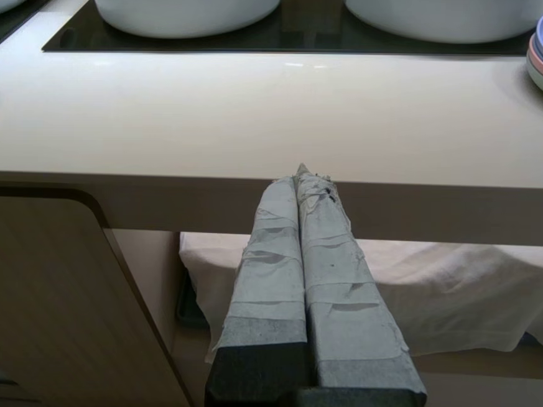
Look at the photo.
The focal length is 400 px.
From the camera's viewpoint, the closer of the white cloth located at [486, 275] and the spot at [536, 164] is the spot at [536, 164].
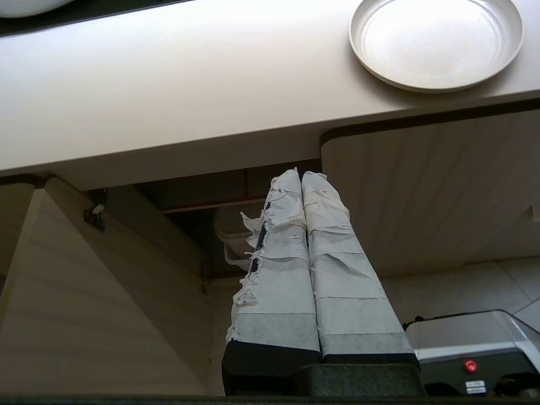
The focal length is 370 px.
From the camera's viewpoint, the closer of the spot at [522, 157] and the spot at [16, 334] is the spot at [16, 334].
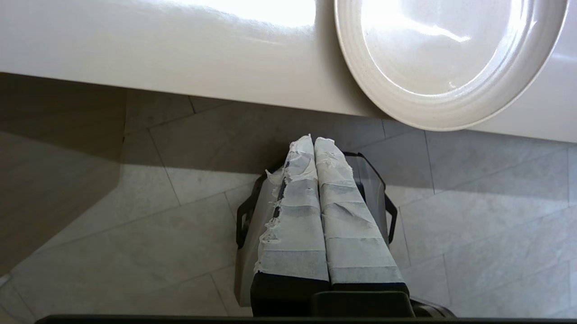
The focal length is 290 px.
From the camera's viewpoint, the closer of the grey bin located at [369, 188] and the spot at [499, 56] is the spot at [499, 56].
